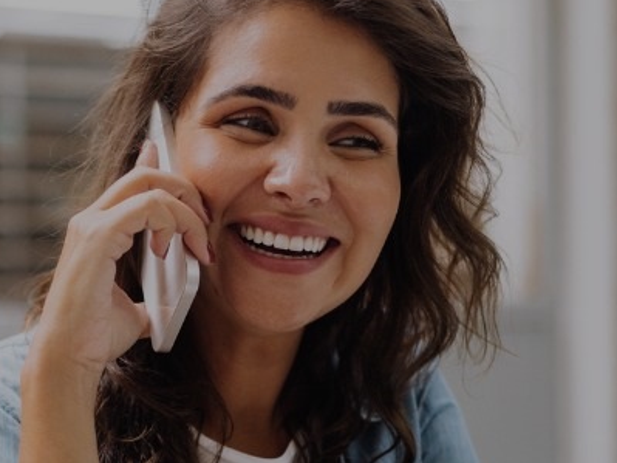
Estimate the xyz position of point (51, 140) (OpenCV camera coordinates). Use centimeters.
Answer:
(-132, -47, 729)

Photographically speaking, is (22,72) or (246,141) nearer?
(246,141)

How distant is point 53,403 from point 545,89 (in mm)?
3832

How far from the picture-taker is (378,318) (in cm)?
133

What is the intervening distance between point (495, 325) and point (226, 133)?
382mm

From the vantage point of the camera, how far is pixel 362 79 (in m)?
1.15

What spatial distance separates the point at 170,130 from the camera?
1188 mm

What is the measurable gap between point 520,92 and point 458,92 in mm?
3482

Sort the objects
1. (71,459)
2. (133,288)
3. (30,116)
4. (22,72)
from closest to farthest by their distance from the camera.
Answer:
(71,459), (133,288), (22,72), (30,116)

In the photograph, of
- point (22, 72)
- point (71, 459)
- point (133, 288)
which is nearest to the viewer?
point (71, 459)

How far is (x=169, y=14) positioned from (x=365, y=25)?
0.59 feet

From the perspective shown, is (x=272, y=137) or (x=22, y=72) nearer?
(x=272, y=137)

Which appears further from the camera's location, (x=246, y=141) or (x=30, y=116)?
(x=30, y=116)

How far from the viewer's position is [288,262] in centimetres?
113

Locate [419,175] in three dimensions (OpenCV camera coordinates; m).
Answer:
(0.10, -0.05, 1.30)

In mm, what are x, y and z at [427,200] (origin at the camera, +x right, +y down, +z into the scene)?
(106, -28, 1316)

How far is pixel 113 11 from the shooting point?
436 centimetres

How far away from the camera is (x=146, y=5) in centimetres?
131

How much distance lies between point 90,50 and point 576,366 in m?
1.90

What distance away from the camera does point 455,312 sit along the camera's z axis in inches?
54.3

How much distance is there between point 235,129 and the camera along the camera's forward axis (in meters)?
1.14

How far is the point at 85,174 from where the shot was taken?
1.38 m

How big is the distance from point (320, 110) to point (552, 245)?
3.66m
